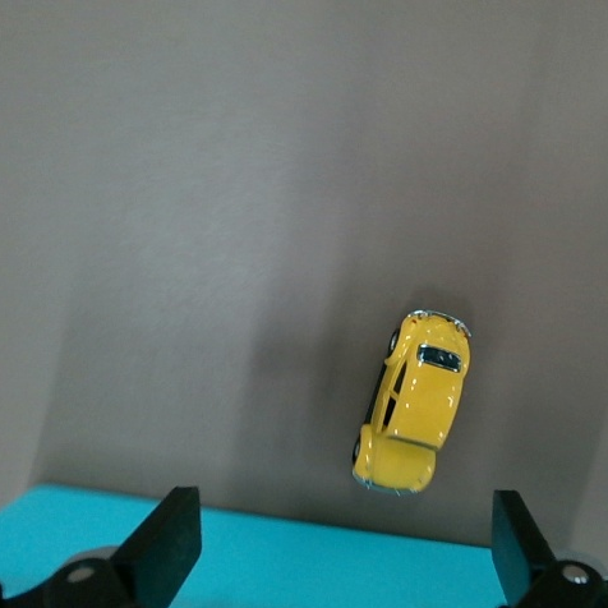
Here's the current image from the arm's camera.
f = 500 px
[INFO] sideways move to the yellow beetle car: Right: 30 mm.
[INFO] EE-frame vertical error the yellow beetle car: Up: 9 mm.
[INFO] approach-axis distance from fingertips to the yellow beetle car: 100 mm.
